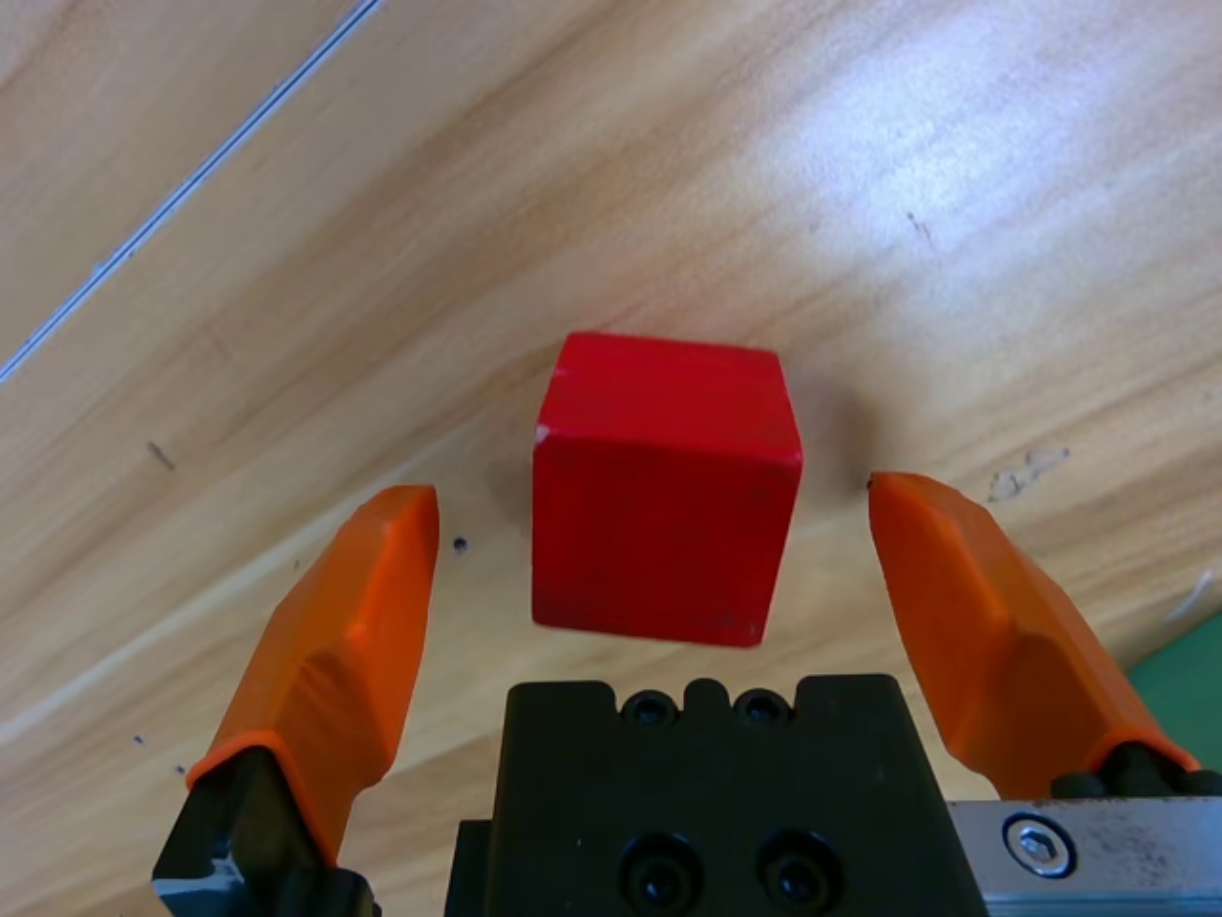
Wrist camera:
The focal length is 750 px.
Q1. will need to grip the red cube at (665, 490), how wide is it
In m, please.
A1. Approx. 0.039 m

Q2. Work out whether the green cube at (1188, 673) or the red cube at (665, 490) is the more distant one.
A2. The green cube

